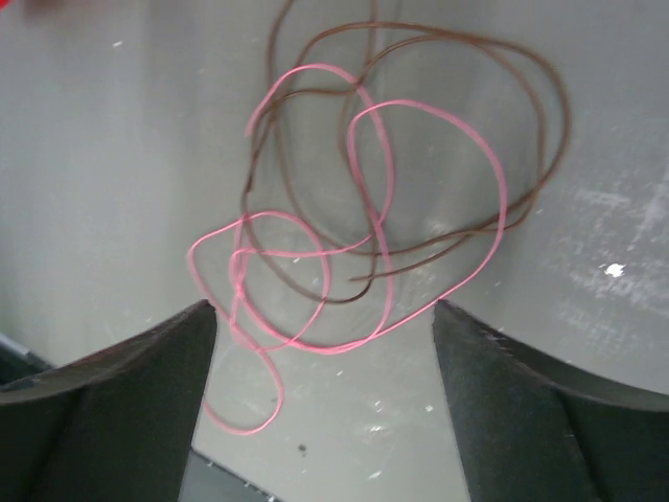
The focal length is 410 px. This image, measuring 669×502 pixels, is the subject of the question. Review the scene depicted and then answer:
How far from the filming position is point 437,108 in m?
0.18

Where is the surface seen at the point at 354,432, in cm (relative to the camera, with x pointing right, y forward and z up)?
(1.3, 25.5, -11.1)

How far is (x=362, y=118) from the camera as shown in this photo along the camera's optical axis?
0.648 ft

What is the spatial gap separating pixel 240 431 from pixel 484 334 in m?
0.24

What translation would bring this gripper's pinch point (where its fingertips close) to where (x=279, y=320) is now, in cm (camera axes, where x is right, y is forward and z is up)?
(-3.0, 10.4, -2.1)

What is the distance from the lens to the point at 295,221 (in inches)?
9.00

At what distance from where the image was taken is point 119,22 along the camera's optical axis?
0.783 feet

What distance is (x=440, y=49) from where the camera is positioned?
175mm

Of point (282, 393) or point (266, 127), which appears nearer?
point (266, 127)

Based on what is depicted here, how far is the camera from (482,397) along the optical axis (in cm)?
10.2

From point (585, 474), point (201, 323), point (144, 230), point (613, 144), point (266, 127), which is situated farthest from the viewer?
point (144, 230)

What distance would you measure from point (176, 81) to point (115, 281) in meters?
0.16

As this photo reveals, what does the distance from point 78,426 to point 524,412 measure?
0.08 m

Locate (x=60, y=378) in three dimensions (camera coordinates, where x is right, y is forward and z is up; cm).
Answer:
(-5.3, 7.8, -2.4)

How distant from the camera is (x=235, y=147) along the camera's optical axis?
231 mm

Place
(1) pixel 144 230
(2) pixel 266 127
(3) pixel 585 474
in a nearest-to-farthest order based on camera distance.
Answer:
(3) pixel 585 474, (2) pixel 266 127, (1) pixel 144 230

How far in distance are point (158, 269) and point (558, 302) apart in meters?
0.25

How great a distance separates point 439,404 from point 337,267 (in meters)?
0.09

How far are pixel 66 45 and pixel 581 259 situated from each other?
32.3 cm

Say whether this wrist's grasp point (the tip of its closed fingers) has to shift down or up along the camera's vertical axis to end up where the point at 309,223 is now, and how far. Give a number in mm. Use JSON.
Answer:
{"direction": "up", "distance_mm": 37}

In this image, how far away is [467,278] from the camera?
198 mm

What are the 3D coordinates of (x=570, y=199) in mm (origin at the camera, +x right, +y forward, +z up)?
(99, 171, 23)

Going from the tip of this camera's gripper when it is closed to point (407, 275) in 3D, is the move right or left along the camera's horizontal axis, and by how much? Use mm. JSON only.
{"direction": "right", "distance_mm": 41}

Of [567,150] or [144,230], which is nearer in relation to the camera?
[567,150]

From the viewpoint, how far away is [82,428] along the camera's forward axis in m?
0.07

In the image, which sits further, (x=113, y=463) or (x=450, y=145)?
(x=450, y=145)

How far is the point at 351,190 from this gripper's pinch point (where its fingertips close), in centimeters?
8.1
